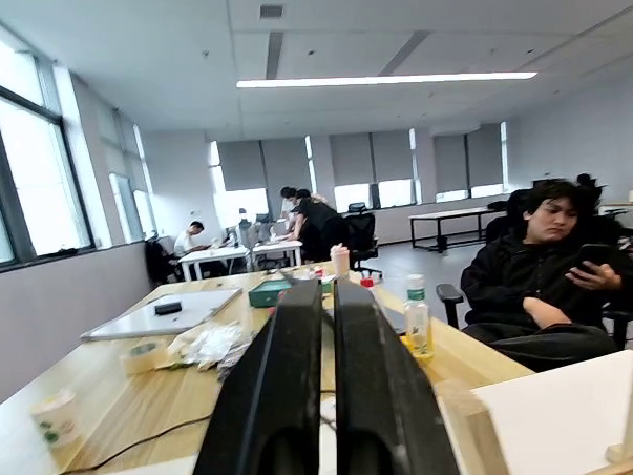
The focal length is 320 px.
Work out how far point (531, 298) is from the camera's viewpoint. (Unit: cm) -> 111.2 centimetres
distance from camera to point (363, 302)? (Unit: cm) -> 7.3 centimetres
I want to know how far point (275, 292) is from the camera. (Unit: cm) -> 127.4 centimetres
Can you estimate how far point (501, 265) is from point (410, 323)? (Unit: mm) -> 797 millimetres
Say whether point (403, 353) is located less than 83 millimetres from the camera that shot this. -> yes
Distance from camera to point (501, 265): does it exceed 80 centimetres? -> yes
